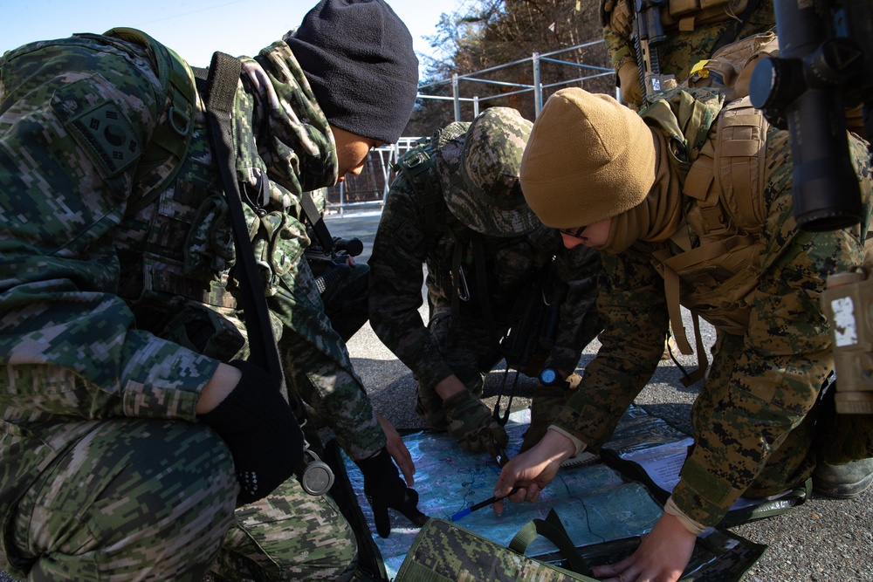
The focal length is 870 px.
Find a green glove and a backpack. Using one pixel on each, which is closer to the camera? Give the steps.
Green glove: at (473, 424), depth ≈ 184.4 cm
Backpack: at (719, 202), depth ≈ 139.7 cm
Comparison: 139.7 < 184.4
Closer to the camera: backpack
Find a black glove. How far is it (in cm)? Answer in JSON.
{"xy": [257, 433], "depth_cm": 123.4}
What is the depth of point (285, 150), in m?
1.48
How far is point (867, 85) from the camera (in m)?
0.90
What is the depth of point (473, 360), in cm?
218.7
